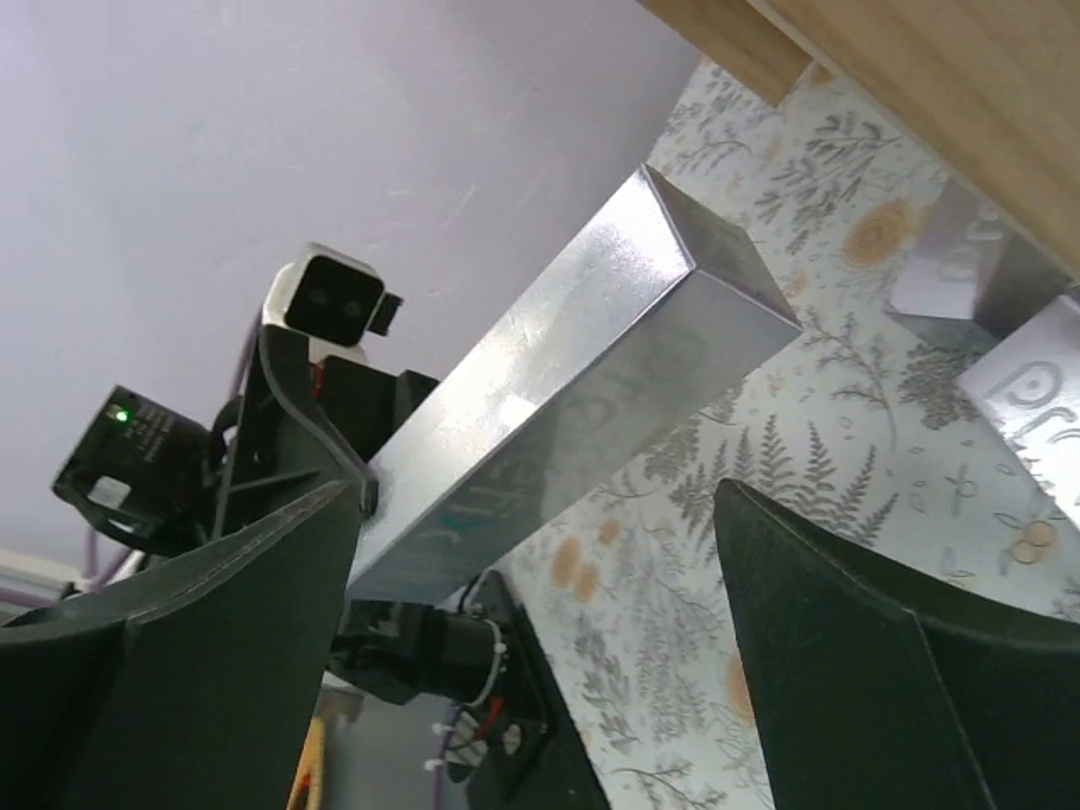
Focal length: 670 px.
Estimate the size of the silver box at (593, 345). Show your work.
Actual size ≈ 13.6 cm
Edges: (381, 505), (744, 233)
Apparent size = sqrt((744 - 381)^2 + (505 - 233)^2) = 454 px
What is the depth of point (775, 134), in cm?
48.4
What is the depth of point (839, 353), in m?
0.343
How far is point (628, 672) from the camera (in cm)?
38.7
